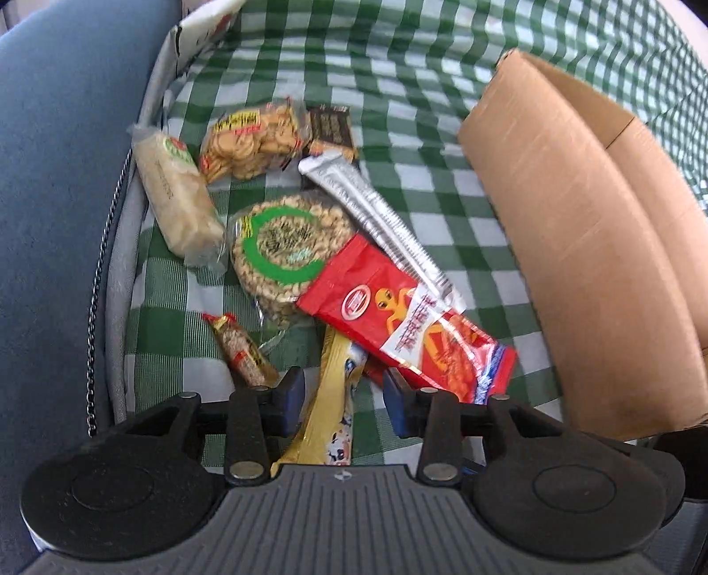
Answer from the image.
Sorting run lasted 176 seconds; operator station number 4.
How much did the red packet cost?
Can't tell from the photo
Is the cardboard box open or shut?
Open
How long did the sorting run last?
176 seconds
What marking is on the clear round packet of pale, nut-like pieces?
It has a green ring printed on it.
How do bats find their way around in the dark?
Most bats make high-pitched calls and listen for the echoes.
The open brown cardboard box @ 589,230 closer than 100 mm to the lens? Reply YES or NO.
NO.
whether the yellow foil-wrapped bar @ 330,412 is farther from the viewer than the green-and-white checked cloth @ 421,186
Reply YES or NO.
NO.
